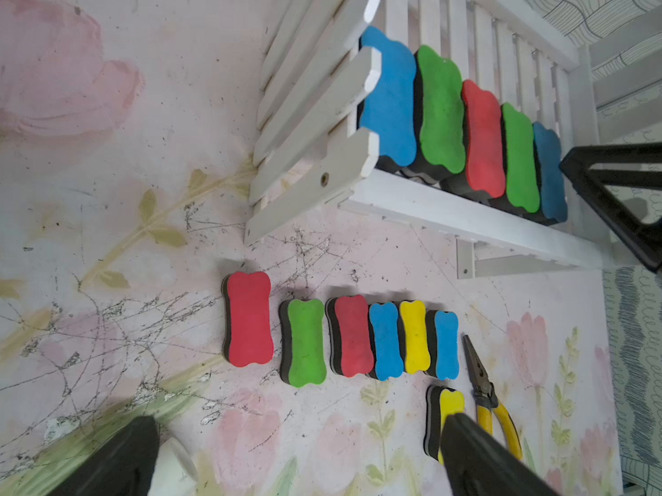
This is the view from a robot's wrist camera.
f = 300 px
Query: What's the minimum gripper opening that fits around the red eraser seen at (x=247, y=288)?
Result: 3.4 cm.
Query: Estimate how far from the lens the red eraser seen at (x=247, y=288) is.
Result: 24.7 cm.
